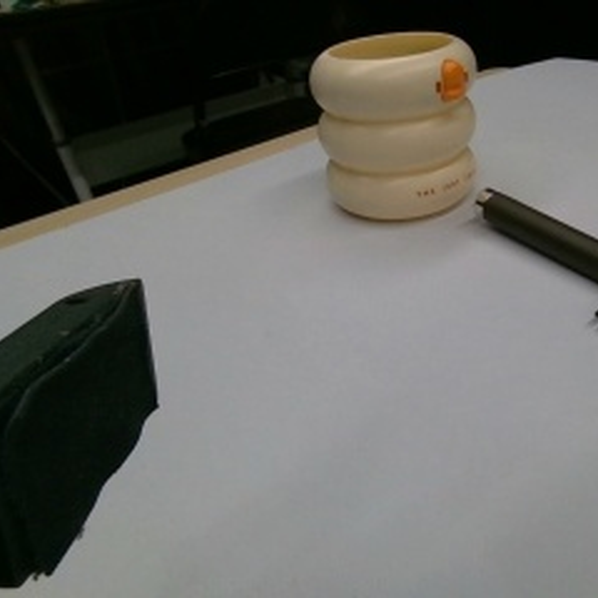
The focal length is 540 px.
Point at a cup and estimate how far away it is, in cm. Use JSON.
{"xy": [394, 123], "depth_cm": 31.4}
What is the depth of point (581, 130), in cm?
45.7
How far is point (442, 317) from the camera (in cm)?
26.1
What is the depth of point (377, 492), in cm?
18.4
